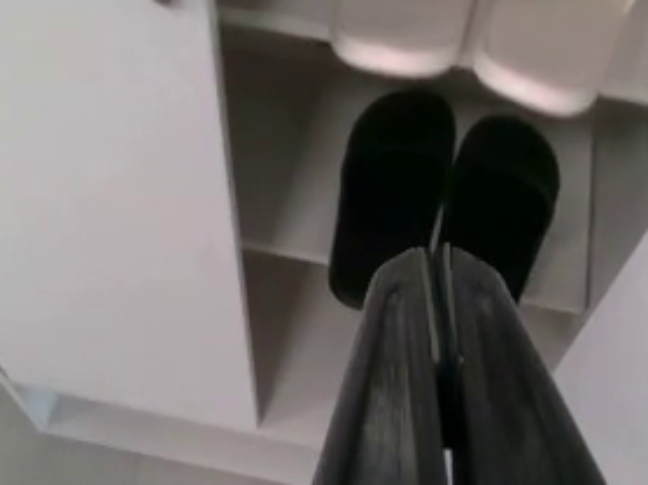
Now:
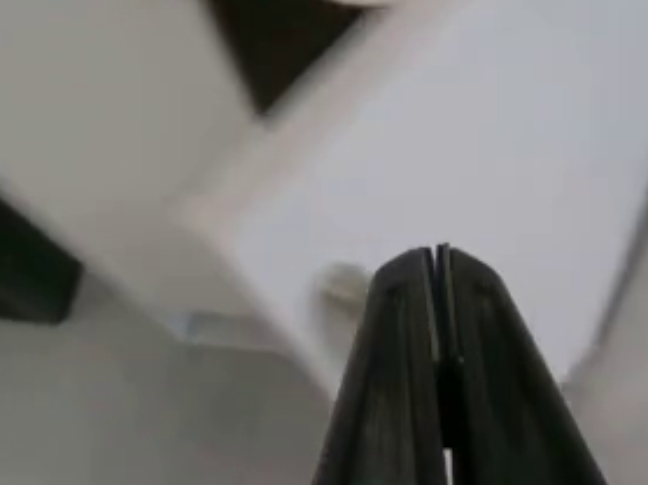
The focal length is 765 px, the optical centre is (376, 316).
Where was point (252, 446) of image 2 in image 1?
out of view
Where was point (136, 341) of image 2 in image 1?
out of view
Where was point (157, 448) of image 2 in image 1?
out of view
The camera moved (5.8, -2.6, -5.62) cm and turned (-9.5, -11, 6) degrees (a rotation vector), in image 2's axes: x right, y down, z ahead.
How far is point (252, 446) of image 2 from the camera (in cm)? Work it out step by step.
Same point in image 1: out of view, so can't triangulate
Estimated depth ≈ 101.5 cm
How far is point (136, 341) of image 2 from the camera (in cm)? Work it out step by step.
Same point in image 1: out of view, so can't triangulate
Estimated depth ≈ 109.9 cm
